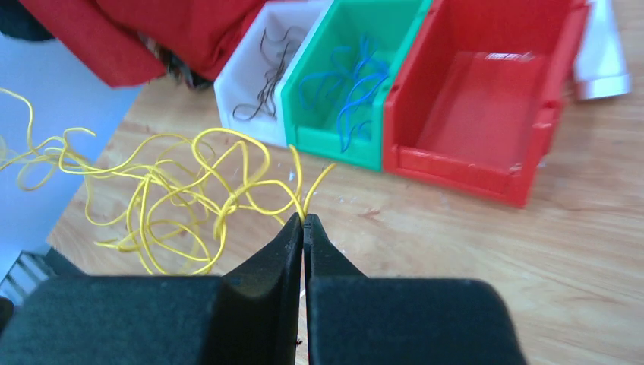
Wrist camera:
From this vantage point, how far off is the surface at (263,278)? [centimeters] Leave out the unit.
7.8
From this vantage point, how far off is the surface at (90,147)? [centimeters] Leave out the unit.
65.6
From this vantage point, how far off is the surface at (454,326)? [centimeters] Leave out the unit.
3.1
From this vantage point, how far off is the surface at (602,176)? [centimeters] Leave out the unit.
25.1
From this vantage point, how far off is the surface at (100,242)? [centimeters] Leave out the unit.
51.6
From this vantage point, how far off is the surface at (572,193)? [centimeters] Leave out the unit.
25.6
